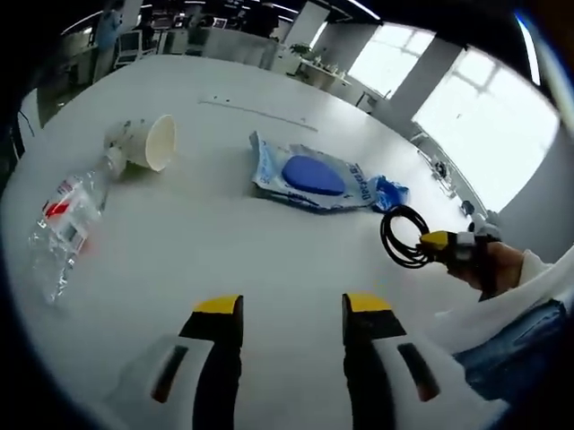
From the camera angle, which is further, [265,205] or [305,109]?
[305,109]

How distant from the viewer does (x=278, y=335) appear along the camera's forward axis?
141 millimetres

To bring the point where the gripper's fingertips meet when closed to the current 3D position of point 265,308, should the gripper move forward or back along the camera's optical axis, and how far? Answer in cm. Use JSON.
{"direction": "forward", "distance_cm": 2.9}

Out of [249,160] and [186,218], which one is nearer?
[186,218]

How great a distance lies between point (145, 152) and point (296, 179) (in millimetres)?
194

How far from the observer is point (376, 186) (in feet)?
1.04

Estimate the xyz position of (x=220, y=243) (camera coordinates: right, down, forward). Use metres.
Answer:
(-0.070, 0.029, 0.173)

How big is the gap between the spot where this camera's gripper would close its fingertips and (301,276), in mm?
67

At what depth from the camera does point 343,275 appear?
0.691ft

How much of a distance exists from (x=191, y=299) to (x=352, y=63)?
483.7 cm

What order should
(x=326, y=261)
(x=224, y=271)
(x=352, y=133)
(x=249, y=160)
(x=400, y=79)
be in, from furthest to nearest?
(x=400, y=79) → (x=352, y=133) → (x=249, y=160) → (x=326, y=261) → (x=224, y=271)

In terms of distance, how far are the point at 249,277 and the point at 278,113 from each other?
1.286 ft

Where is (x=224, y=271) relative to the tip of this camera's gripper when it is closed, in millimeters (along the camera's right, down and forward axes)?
(-59, 3, 34)

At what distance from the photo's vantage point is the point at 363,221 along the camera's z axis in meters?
0.29

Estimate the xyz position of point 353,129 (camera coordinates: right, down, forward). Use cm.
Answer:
(22.0, -30.0, 60.7)

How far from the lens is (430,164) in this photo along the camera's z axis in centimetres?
117.4

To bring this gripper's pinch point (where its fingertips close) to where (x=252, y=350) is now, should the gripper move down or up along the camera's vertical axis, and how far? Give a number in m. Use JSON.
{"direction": "down", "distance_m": 0.065}

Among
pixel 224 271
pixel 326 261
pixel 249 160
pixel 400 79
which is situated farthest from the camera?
pixel 400 79

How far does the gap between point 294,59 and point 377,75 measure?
159.3 centimetres

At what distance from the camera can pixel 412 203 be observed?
0.44 metres

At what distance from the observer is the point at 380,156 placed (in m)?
0.55

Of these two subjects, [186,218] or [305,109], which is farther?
[305,109]

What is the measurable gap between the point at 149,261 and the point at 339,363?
0.676 ft

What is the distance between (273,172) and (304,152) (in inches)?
3.33

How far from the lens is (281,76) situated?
74.2 centimetres

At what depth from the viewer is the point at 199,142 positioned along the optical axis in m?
0.24

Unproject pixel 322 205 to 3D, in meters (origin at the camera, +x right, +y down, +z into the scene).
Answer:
(0.041, -0.010, 0.258)
